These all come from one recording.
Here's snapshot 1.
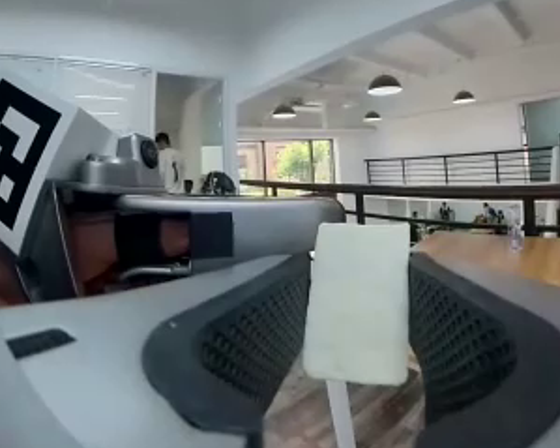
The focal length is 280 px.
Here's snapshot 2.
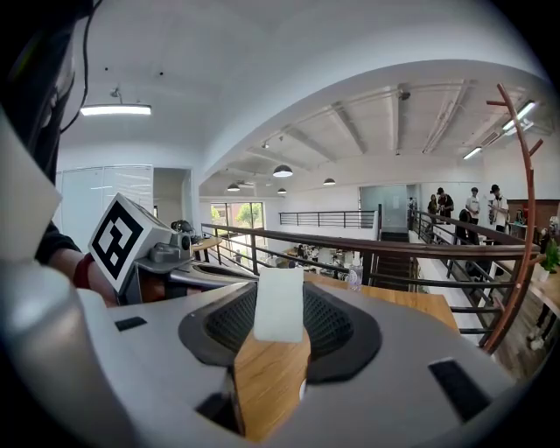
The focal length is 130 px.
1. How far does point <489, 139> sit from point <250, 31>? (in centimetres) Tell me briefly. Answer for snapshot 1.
That's roughly 596 centimeters.
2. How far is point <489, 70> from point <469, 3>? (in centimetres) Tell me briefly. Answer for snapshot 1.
Straight line: 572 centimeters.
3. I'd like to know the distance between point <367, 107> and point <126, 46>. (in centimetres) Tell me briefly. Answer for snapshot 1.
About 641 centimeters.
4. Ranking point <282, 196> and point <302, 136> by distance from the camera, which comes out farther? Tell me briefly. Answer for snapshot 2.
It would be point <282, 196>.
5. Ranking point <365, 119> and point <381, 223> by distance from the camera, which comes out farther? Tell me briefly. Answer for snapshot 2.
Point <381, 223>, it's more distant.
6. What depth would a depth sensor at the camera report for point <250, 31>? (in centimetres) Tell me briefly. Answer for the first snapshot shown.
I'd estimate 317 centimeters.
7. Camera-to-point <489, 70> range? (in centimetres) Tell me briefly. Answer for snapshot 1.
Approximately 472 centimeters.
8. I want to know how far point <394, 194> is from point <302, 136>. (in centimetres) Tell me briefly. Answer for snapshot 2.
About 491 centimeters apart.
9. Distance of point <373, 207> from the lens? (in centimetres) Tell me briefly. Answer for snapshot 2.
Point <373, 207> sits about 548 centimeters away.
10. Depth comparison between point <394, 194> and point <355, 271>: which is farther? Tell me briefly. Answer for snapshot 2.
Point <394, 194>.
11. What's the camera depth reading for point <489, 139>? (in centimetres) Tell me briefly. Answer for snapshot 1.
Roughly 537 centimeters.
